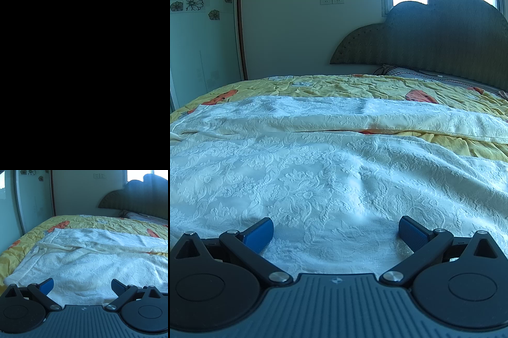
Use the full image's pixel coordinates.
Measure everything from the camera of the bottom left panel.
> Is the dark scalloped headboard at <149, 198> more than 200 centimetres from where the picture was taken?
no
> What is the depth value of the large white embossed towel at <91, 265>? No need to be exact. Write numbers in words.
twenty-five centimetres
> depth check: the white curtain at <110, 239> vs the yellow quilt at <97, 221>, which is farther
the yellow quilt
